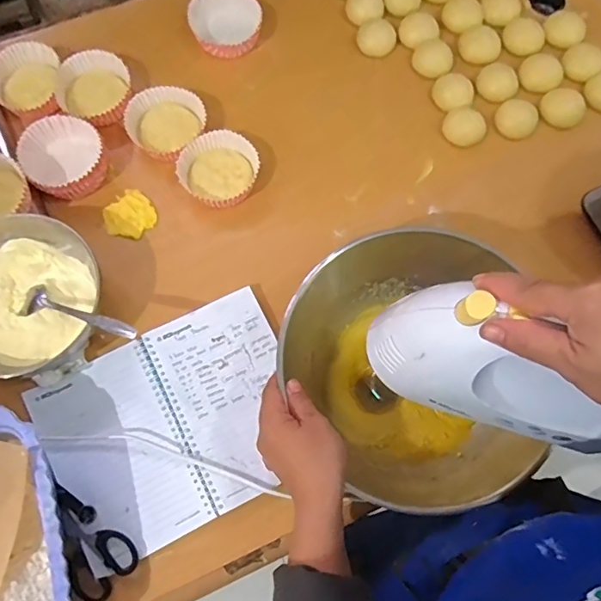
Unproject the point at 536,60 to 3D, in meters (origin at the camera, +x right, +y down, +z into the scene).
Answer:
(0.304, -0.306, 0.680)

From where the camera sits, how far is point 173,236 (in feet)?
2.059

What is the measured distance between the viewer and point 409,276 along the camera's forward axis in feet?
1.830

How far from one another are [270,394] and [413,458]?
173mm

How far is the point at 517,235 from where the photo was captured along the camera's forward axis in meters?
0.618

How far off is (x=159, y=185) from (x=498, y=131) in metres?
0.428

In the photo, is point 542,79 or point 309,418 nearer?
point 309,418

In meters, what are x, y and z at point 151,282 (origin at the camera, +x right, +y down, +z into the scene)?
(-0.171, -0.019, 0.602)

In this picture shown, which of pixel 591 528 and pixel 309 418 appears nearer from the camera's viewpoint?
pixel 591 528

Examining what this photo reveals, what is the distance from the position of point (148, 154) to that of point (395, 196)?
30.3 cm

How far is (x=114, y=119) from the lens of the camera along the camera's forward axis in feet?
2.190

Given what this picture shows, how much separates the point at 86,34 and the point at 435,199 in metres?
0.501

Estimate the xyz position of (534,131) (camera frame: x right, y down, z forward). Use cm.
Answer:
(29.1, -20.9, 65.2)

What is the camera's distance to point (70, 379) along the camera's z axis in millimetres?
557

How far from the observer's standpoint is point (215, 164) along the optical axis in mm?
638

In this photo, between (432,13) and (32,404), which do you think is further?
(432,13)

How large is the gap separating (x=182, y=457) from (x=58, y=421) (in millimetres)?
140

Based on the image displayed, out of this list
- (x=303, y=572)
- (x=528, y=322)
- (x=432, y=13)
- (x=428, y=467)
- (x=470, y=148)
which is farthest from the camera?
(x=432, y=13)

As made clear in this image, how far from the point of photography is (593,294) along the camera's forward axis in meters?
0.261

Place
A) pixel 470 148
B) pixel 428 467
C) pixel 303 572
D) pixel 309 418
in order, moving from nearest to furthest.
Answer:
1. pixel 303 572
2. pixel 309 418
3. pixel 428 467
4. pixel 470 148

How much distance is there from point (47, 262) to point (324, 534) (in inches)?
16.30

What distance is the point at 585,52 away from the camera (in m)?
0.700

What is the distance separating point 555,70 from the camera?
678 mm
